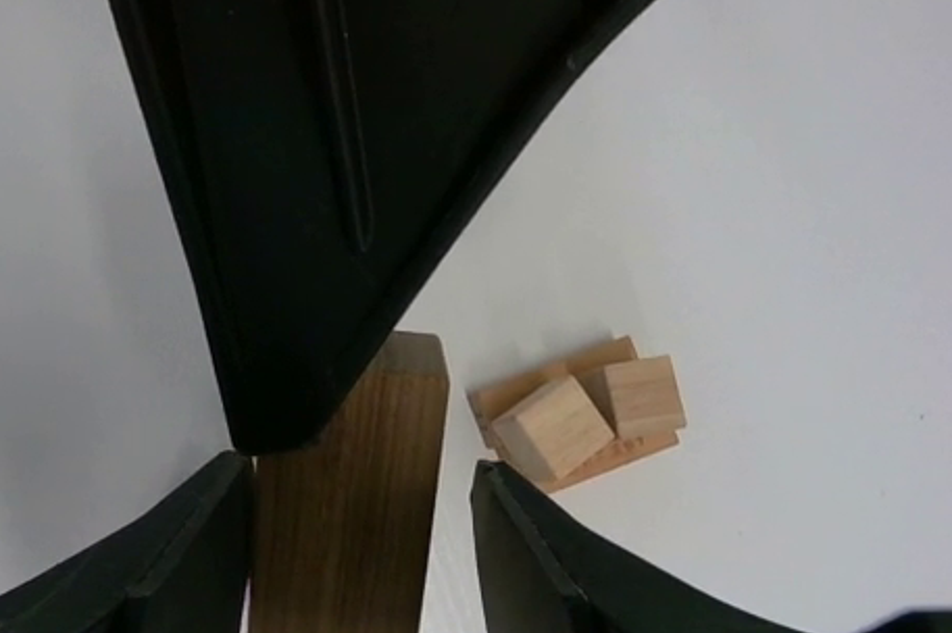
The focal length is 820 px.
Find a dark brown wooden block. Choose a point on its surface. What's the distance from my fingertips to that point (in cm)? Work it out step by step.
Where the fingertips would meet: pixel (355, 485), depth: about 14.9 cm
Dark brown wooden block: pixel (344, 511), depth: about 13.5 cm
Ahead = object depth - fingertip depth = 13.5 - 14.9 = -1.4 cm
Right of the fingertips: about -0.2 cm
Down from the fingertips: about 0.2 cm
Straight-line distance = sqrt(ahead^2 + right^2 + down^2) = sqrt((-1.4)^2 + (-0.2)^2 + 0.2^2) = 1.4 cm
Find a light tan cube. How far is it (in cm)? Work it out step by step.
Pixel: (553, 429)
Edges: (528, 398), (577, 465)
Apparent span = sqrt((577 - 528)^2 + (465 - 398)^2) = 83 px
True span: about 3.1 cm
Distance = focal length * true span / apparent span = 820 * 3.1 / 83 = 30.6 cm
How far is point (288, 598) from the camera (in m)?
0.141
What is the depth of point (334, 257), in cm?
11.2
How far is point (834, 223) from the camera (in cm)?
40.2
